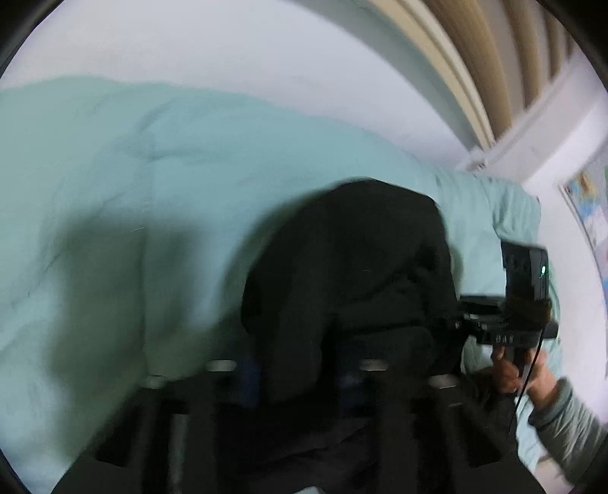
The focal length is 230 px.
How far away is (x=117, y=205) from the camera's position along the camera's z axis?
0.094 metres

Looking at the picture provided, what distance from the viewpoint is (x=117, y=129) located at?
9.6 centimetres

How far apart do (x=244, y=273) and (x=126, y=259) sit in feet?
0.224

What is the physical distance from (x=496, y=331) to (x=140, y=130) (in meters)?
0.304

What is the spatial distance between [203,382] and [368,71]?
38.1cm

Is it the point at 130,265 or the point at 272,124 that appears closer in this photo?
the point at 130,265

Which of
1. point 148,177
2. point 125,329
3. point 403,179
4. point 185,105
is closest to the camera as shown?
point 125,329

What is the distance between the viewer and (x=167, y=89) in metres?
0.125

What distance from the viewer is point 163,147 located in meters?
0.114

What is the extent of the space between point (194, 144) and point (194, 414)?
0.469ft

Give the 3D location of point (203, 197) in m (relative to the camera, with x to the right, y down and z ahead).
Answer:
(-0.059, -0.029, 0.128)

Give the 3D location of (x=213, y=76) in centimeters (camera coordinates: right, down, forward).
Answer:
(-9.6, -18.7, 19.3)

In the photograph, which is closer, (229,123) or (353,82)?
(229,123)

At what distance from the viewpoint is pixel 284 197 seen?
6.49 inches

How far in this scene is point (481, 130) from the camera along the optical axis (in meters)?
0.443

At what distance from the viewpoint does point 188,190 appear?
0.401ft

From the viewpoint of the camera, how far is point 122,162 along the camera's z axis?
3.79 inches

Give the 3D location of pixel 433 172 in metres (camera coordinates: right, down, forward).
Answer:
(0.203, -0.120, 0.319)

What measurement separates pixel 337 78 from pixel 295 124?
14.7cm

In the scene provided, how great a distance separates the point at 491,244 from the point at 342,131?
1.313 feet

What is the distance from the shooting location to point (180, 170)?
0.394 ft

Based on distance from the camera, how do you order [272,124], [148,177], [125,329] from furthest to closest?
[272,124] → [148,177] → [125,329]

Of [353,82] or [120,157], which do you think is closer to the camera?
[120,157]
